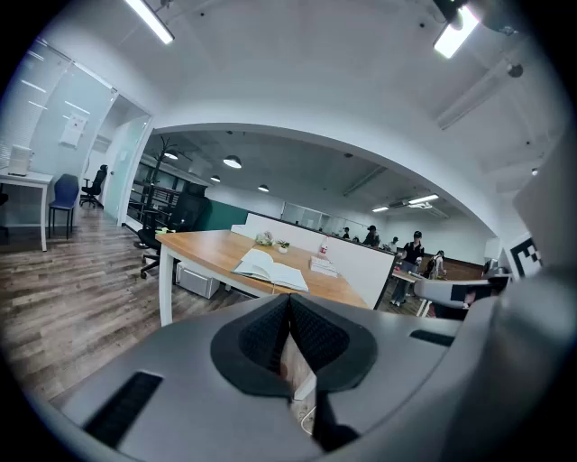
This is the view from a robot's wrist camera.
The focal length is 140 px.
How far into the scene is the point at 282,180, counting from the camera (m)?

5.387

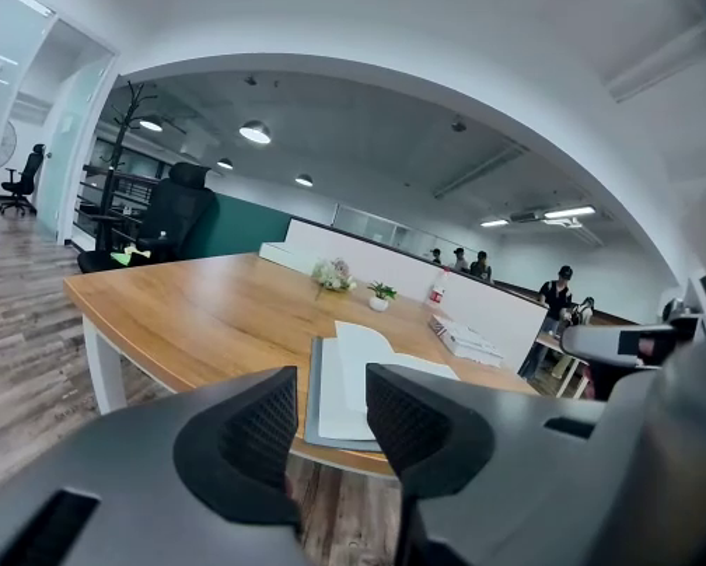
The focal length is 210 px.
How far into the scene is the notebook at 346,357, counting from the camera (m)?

0.274

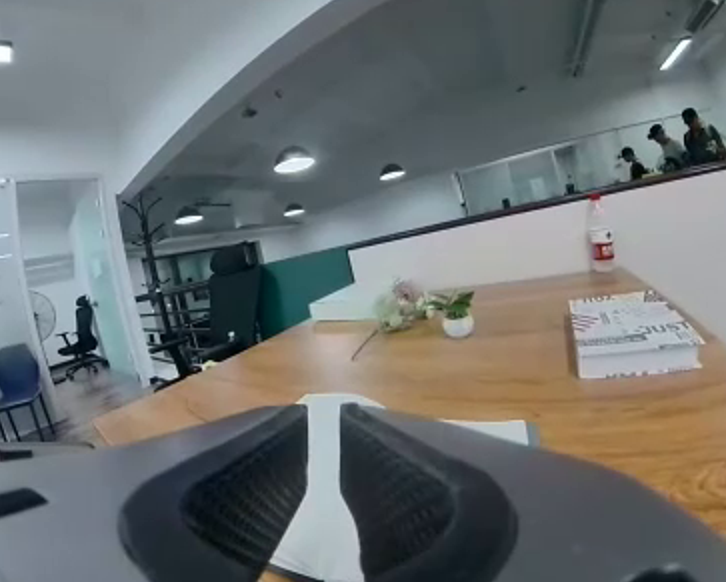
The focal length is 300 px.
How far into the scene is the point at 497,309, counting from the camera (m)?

0.727

